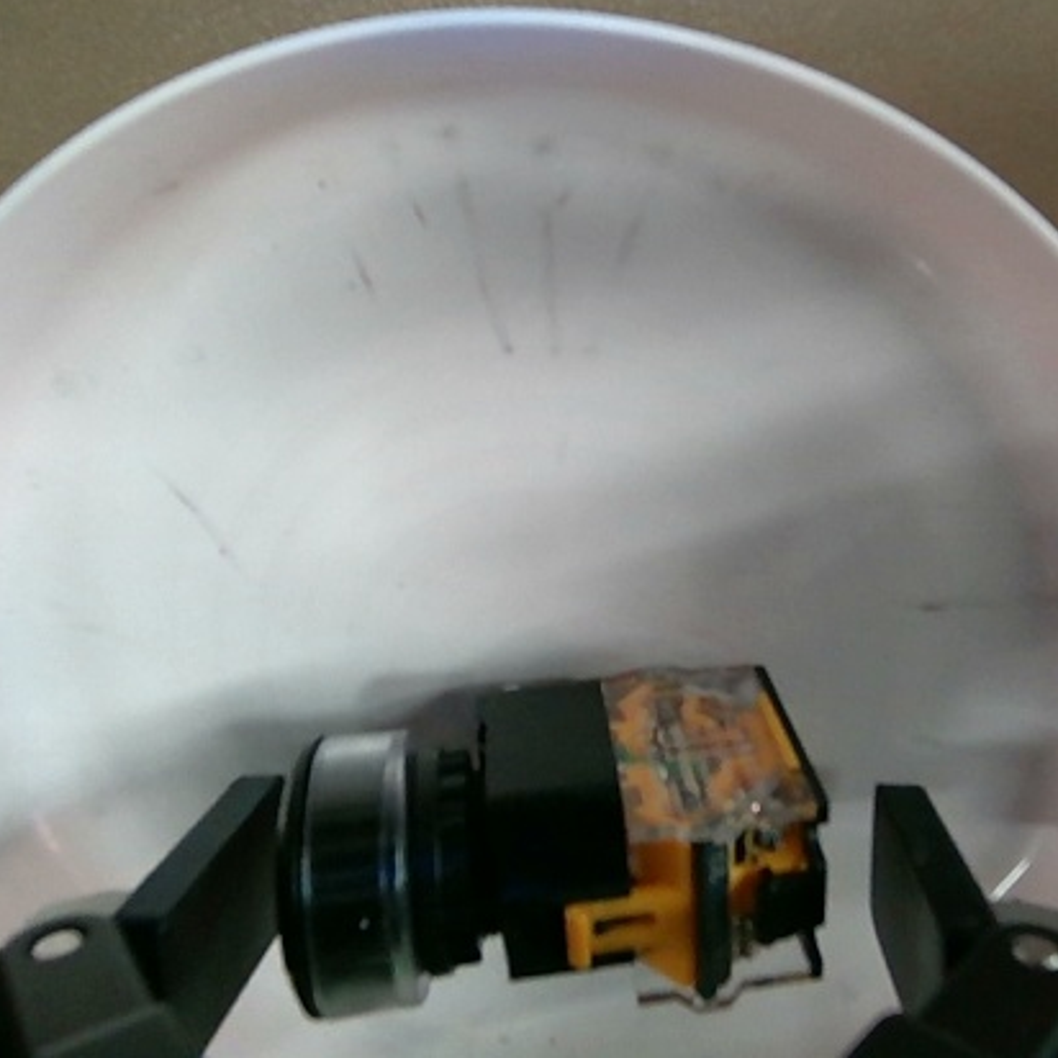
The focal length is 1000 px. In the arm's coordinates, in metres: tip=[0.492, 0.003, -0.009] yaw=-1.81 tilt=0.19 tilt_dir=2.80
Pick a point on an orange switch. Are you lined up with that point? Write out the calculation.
Orange switch: at (558, 856)
Where the gripper would land: (590, 808)
Gap right in the image ≈ 0.000 m
Gap up in the image ≈ 0.023 m, ignoring height (the point only appears below the landing spot because of the viewpoint)
Image right, in the arm's axes = (cos(yaw), sin(yaw)) = (cos(-1.81), sin(-1.81)) = (-0.237, -0.972)
Image up, in the arm's axes = (-sin(yaw), cos(yaw)) = (0.972, -0.237)
Move = gap right · image right + gap up · image up = 0.000 · (-0.237, -0.972) + 0.023 · (0.972, -0.237) = (0.022, -0.005) m
Target = tip + move = (0.492, 0.003) + (0.022, -0.005) = (0.514, -0.002) m
Length of the move = √(0.022² + (-0.005)²) = 0.023 m
Lined up (within 0.02 m)? 0.023 ≥ 0.02, so no
